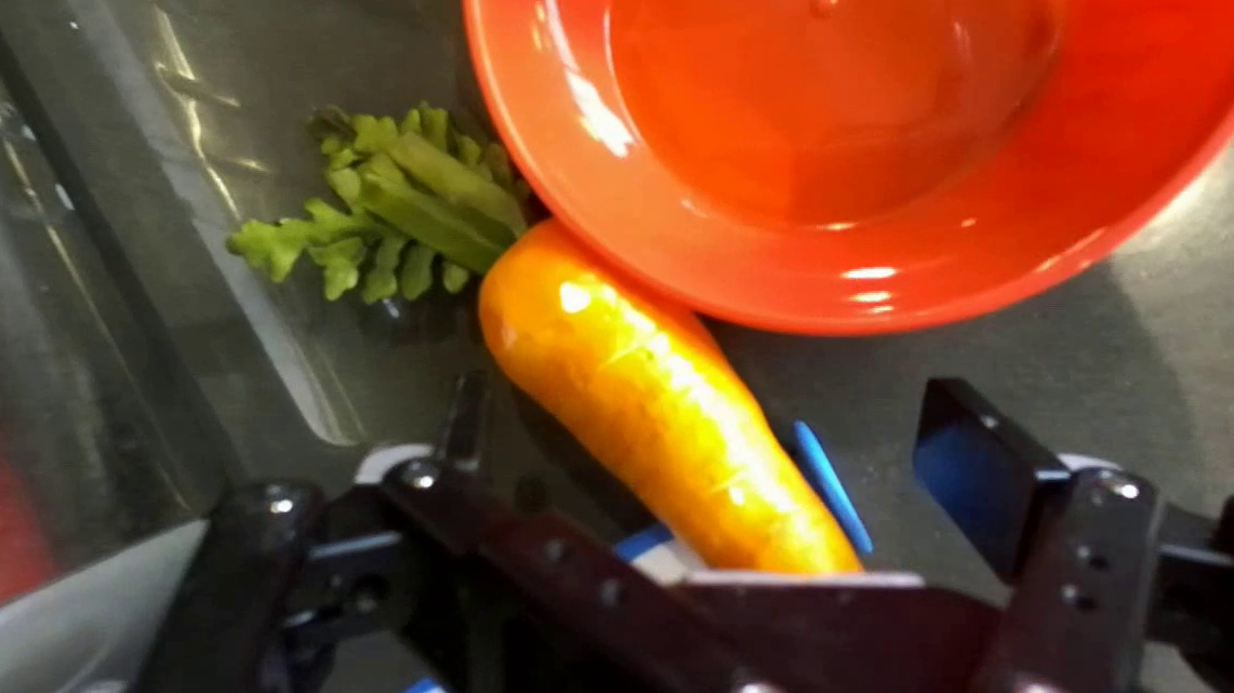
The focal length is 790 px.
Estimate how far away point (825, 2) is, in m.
0.179
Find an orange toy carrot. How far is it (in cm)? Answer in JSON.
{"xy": [613, 357], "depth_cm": 16.0}
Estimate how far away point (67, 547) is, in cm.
15.8
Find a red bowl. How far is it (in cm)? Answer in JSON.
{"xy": [853, 130], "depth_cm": 17.9}
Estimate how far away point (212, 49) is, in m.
0.224
